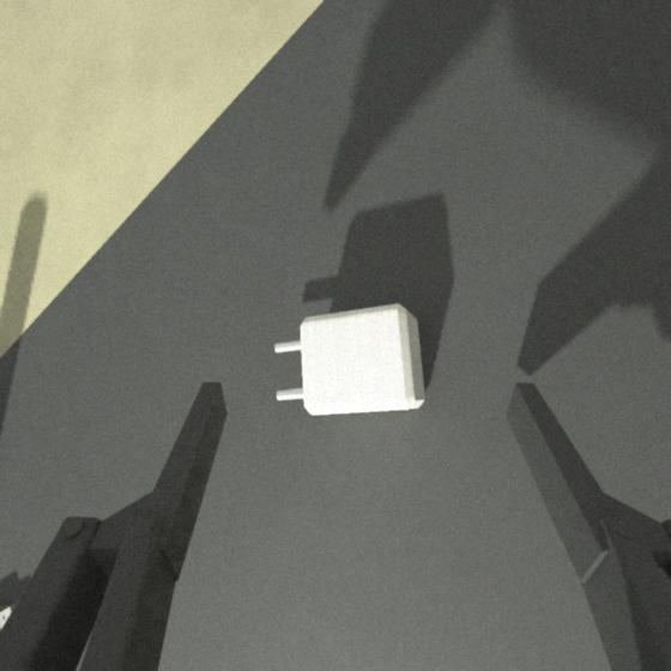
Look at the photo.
(1) Which sits further from the lens, point [301, 101] or the plug seen at [358, 361]?
Solution: point [301, 101]
(2) Which of these is closer to the viewer: point [20, 575] or point [569, 358]?
Solution: point [569, 358]
(3) I want to know how far point [298, 653] is from the camera. Use centimeters. A rough figure will do. Say it as you would aloud.
Solution: sixteen centimetres
(4) Of point [562, 222] and point [116, 77], which one is farther from the camera?
Solution: point [116, 77]
(5) Range to point [115, 174]? Use centimeters. A rough figure will do. Say it as you would aloud.
Solution: twenty-four centimetres
